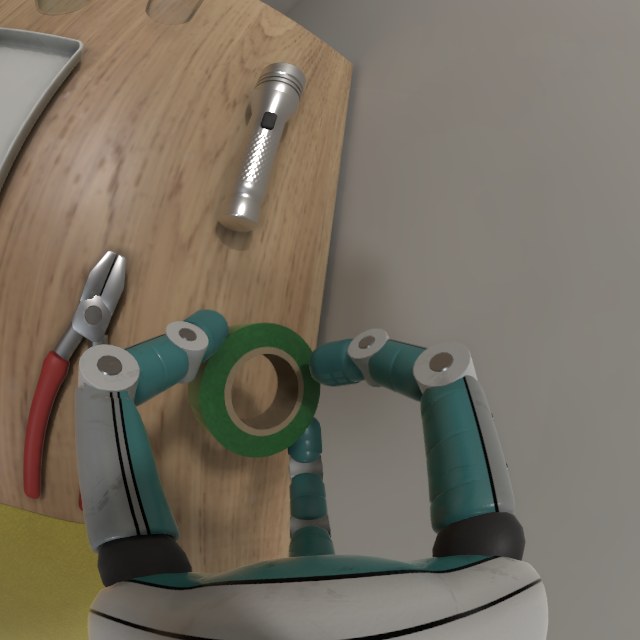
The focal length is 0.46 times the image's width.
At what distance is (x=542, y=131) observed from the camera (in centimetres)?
13.7

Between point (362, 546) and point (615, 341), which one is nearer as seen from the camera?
point (615, 341)

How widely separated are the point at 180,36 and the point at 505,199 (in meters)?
0.31

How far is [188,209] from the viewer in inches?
7.50

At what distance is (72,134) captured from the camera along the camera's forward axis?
125 millimetres

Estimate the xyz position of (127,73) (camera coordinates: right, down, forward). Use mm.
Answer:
(-154, -197, 142)

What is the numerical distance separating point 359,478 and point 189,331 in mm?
184

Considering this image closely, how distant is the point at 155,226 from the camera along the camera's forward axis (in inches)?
6.90

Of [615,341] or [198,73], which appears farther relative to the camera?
[198,73]

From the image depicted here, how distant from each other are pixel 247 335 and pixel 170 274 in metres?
0.10

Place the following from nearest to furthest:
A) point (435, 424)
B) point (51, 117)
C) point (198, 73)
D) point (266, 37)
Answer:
point (435, 424), point (51, 117), point (198, 73), point (266, 37)

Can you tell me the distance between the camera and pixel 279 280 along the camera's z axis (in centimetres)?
24.3

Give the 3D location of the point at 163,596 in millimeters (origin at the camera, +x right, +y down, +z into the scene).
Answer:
(-22, 38, 24)

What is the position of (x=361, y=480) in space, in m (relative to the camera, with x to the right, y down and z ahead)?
(0.033, 0.127, 0.209)

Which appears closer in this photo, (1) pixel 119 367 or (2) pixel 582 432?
(1) pixel 119 367

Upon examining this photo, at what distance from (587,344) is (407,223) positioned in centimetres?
16.0

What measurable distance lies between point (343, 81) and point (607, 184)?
0.34 metres

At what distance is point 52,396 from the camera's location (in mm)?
119

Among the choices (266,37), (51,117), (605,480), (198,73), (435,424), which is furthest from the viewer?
(266,37)

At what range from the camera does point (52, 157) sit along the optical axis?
11.9 centimetres

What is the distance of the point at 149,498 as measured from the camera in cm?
4.3

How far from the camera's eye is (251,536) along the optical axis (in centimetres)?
21.5

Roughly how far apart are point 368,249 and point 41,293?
251mm
